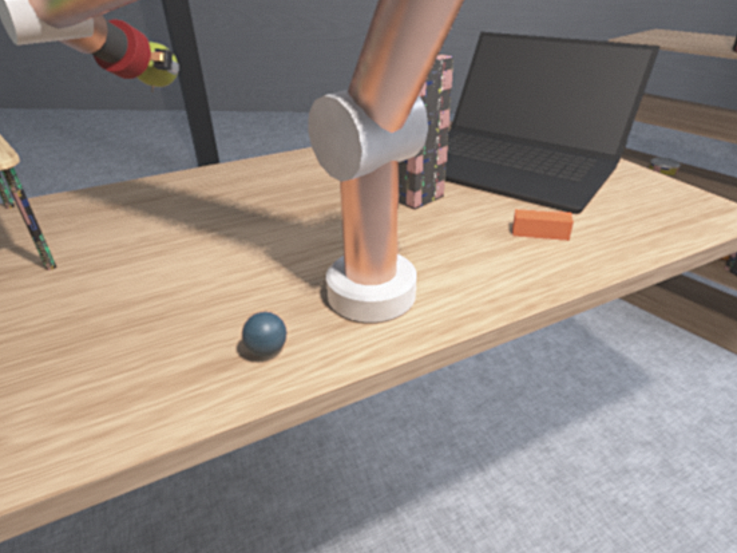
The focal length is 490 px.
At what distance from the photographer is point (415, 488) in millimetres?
1132

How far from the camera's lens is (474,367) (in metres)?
1.439

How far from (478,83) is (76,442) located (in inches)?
35.02

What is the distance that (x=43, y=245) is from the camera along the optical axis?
1.952 ft

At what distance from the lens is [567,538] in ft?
3.380

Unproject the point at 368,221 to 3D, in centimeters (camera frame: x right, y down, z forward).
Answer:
(0.1, -5.2, 46.7)

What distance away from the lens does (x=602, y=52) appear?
85.1 cm

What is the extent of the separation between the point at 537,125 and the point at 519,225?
35.5cm

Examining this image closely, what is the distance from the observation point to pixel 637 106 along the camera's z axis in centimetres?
82.2

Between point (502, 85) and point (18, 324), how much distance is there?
0.865 m

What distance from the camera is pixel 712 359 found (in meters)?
1.443

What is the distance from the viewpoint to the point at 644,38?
1.420 m

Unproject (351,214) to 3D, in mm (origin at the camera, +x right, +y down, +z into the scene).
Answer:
(-16, -59, 470)

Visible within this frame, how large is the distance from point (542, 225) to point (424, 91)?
0.233m

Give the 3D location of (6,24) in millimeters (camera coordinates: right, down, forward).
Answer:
(-415, -288, 560)

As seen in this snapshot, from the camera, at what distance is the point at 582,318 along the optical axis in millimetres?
1611
